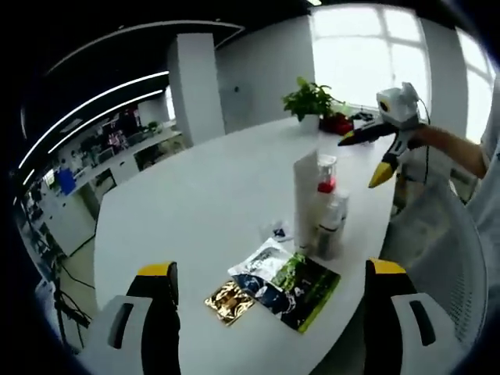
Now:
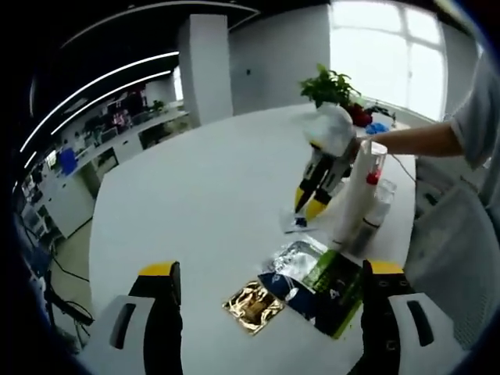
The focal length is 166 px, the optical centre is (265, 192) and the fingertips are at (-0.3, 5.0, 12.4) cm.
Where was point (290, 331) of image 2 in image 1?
[260, 324]
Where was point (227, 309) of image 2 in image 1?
[208, 304]
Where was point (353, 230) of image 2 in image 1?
[313, 235]
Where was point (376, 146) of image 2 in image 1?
[326, 157]
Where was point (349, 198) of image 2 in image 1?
[301, 206]
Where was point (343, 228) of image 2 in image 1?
[303, 234]
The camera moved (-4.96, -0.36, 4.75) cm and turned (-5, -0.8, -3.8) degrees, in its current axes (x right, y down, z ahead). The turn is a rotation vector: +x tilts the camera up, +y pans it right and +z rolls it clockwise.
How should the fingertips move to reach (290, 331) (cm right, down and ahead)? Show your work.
In image 1: (260, 324)
Lens distortion: too large to triangulate
Estimated depth ≈ 15.5 cm
Right of the camera ≈ 3.1 cm
Down from the camera ≈ 17.7 cm
Offset = (right, down, depth) − fingertips = (3.1, 17.7, 15.5) − (-0.3, 5.0, 12.4) = (3.4, 12.7, 3.1) cm
Would the fingertips close on that exact spot? no
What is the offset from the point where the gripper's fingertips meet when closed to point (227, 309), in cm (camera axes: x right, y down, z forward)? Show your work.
In image 1: (208, 304)
Lens distortion: too large to triangulate
Estimated depth ≈ 18.3 cm
Right of the camera ≈ -5.3 cm
Down from the camera ≈ 16.1 cm
Offset = (right, down, depth) − fingertips = (-5.3, 16.1, 18.3) − (-0.3, 5.0, 12.4) = (-5.0, 11.1, 5.9) cm
Would the fingertips close on that exact spot? no
